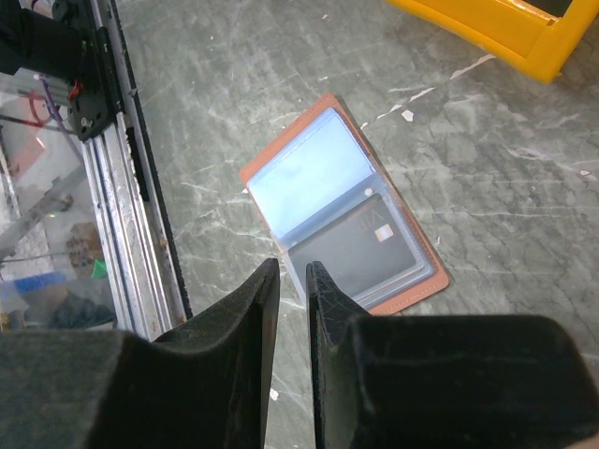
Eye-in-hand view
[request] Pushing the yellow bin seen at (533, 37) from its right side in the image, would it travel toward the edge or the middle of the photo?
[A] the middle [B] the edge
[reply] A
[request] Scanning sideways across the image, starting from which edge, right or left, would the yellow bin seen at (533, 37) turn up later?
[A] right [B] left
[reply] B
